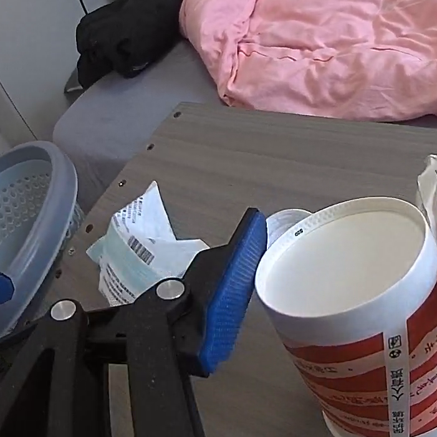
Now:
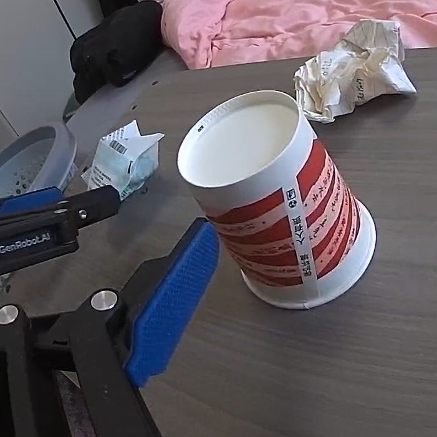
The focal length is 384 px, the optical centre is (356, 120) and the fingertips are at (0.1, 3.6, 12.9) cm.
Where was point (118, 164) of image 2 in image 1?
[142, 277]
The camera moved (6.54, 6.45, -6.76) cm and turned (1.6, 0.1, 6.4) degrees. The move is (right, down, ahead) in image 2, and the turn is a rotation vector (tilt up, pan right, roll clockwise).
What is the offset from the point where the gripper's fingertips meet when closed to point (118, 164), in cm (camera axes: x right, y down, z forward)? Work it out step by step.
Same point in image 1: (142, 277)
Lens distortion: too large to triangulate
Depth by eye ≈ 22.6 cm
Right of the camera ≈ -16.4 cm
Down from the camera ≈ 3.0 cm
From the fingertips = (right, down, depth) - fingertips = (-16.4, 3.0, 22.6) - (0.1, 3.6, 12.9) = (-16.5, -0.6, 9.7) cm
Between the fingers? no
